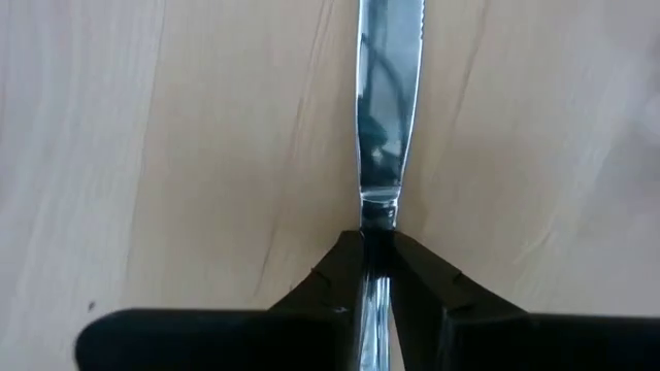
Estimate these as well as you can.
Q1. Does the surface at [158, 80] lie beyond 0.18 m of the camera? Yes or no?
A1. No

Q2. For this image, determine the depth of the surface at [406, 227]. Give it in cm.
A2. 10.5 cm

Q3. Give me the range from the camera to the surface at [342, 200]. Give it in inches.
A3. 4.1 in

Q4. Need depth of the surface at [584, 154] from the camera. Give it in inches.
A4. 3.9 in

